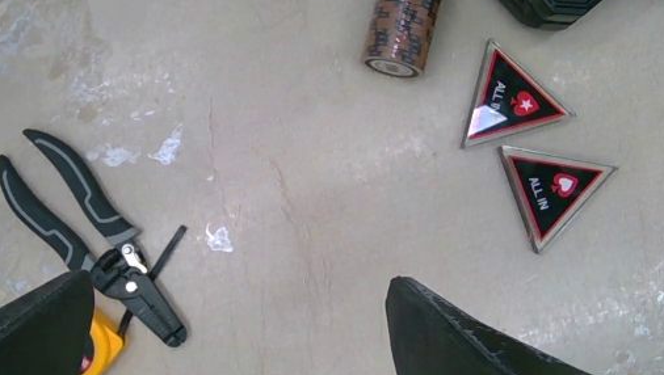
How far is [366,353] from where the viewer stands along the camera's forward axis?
1.214 feet

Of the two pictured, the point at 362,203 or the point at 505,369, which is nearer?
the point at 505,369

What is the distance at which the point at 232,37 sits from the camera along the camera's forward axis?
0.371 m

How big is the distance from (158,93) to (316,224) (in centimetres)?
13.8

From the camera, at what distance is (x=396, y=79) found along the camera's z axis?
0.371 meters

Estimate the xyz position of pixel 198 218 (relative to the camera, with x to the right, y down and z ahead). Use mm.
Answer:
(-89, 21, 370)

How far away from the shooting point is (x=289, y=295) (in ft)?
1.214

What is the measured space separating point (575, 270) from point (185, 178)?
0.255 metres

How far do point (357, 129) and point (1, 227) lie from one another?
0.832 ft

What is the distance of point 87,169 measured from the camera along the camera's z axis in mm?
364

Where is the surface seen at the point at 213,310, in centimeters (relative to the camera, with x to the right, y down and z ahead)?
(-8.0, 8.2, 37.0)

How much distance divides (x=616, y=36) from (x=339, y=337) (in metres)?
0.257

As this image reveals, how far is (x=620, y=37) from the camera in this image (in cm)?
37.2

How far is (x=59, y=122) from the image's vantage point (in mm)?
370

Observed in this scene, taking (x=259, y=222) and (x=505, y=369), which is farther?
(x=259, y=222)

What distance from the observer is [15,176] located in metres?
0.364

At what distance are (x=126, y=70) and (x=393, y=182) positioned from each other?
0.634 feet

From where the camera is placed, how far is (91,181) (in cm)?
36.1

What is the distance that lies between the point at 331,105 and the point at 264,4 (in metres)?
0.081

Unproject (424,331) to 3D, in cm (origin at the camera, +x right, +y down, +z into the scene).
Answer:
(1.8, 2.9, 11.7)

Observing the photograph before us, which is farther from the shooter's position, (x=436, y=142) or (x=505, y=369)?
(x=436, y=142)
